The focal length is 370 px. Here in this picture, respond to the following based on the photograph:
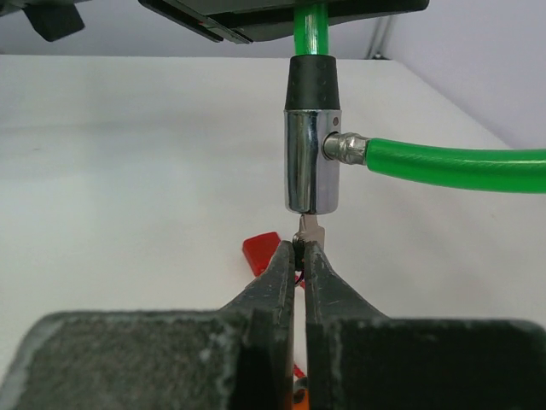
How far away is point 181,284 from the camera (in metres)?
0.303

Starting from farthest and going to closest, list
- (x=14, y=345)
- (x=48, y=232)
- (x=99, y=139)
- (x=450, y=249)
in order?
(x=99, y=139) > (x=450, y=249) > (x=48, y=232) > (x=14, y=345)

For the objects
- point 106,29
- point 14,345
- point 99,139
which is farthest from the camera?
point 106,29

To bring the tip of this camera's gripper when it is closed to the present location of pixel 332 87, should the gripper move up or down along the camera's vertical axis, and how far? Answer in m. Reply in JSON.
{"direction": "up", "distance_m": 0.059}

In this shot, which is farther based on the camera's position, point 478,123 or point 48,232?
point 478,123

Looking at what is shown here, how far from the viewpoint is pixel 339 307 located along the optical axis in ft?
0.265

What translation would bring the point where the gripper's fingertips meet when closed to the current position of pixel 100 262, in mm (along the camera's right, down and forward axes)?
(-150, 29, 159)

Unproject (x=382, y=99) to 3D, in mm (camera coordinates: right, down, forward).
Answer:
(191, -183, 623)

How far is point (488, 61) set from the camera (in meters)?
0.596

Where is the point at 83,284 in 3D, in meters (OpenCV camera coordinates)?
(-0.144, 0.060, 0.291)

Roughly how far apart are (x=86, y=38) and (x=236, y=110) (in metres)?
0.300

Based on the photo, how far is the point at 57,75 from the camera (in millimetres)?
511

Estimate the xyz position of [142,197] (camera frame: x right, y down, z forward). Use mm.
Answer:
(-126, -7, 367)

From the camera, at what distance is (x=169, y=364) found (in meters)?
0.033

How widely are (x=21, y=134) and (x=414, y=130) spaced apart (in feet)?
1.686

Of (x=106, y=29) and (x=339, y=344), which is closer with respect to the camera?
(x=339, y=344)

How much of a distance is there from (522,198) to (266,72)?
0.440 m

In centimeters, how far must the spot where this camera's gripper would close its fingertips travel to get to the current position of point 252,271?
18.0

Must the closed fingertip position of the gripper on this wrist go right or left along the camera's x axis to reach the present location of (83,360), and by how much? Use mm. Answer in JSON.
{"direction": "left", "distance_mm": 28}

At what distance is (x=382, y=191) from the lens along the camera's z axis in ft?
1.423

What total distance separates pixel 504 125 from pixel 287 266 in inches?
24.84

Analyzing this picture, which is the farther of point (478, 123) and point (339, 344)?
point (478, 123)

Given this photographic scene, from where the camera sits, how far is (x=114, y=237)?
1.077ft

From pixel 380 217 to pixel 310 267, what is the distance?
31.0cm

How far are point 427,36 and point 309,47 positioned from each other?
2.309 ft

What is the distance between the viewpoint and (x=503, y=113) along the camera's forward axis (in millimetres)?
586

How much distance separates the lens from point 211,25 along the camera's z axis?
0.151m
